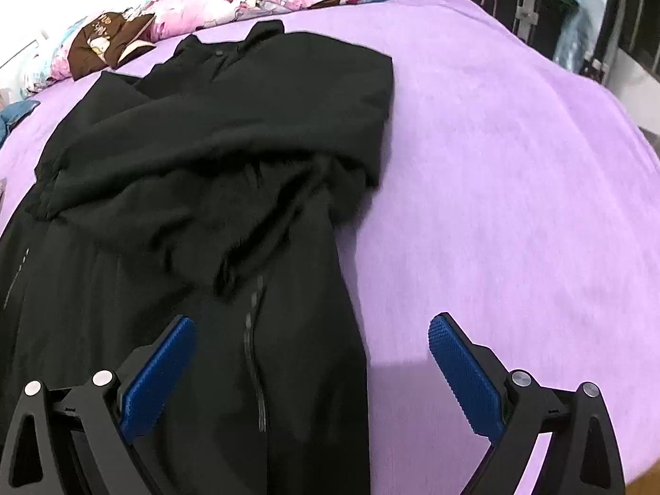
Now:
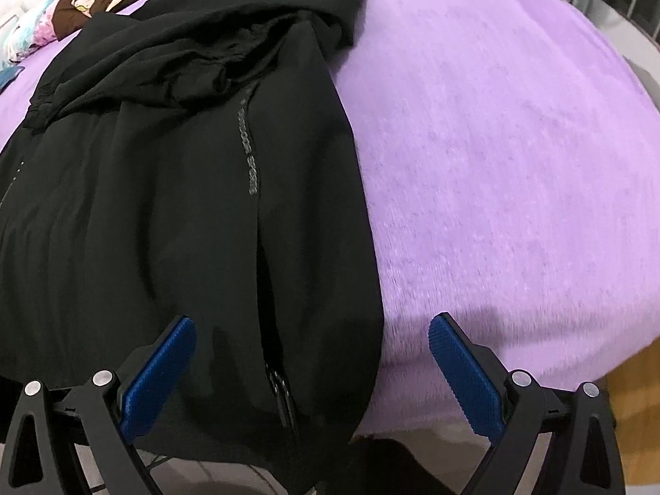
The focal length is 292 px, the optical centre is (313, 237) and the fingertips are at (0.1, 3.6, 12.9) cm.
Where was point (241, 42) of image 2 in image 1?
[246, 200]
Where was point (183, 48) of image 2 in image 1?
[180, 196]
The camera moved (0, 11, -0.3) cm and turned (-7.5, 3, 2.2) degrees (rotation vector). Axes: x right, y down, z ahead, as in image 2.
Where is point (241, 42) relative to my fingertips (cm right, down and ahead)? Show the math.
Same point in image 1: (246, 200)
Lens distortion: too large to triangulate
Depth ≈ 19.8 cm
Right of the camera ≈ -6.0 cm
Down from the camera ≈ -16.3 cm
Offset = (right, down, depth) - fingertips = (-6.0, -16.3, 19.8) - (0.1, 3.6, 12.9) = (-6.1, -19.9, 6.9) cm
Would closing now pinch that exact spot? no
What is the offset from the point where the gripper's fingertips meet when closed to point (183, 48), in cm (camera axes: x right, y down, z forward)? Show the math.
Same point in image 1: (180, 196)
Lens distortion: too large to triangulate
Depth ≈ 20.2 cm
Right of the camera ≈ -11.7 cm
Down from the camera ≈ -17.0 cm
Offset = (right, down, depth) - fingertips = (-11.7, -17.0, 20.2) - (0.1, 3.6, 12.9) = (-11.8, -20.6, 7.3) cm
Would closing now pinch that exact spot? no
